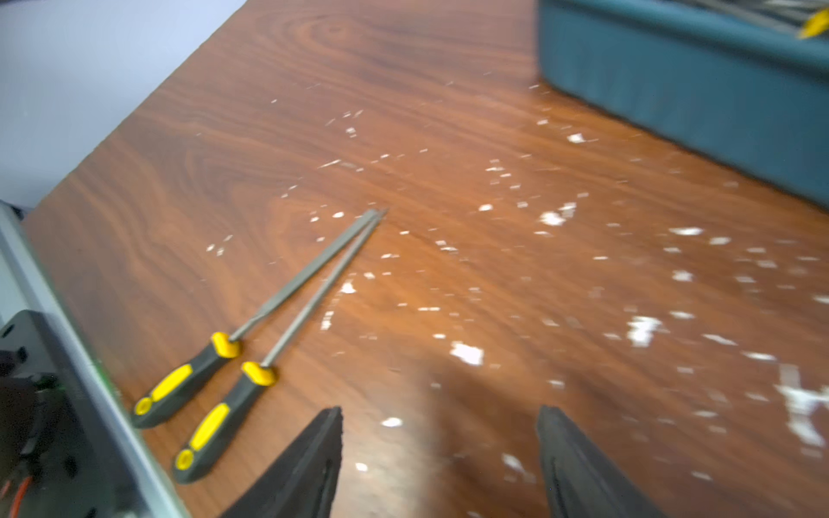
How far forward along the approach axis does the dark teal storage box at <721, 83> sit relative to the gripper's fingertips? That'd be 0.088 m.
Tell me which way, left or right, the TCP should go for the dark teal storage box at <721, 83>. Confirmed: right.
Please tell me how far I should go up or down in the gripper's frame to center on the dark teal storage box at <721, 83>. Shift 0.096 m up.
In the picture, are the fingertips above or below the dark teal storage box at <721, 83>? In the picture, the fingertips are below the dark teal storage box at <721, 83>.
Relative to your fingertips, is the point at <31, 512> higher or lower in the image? The point at <31, 512> is lower in the image.
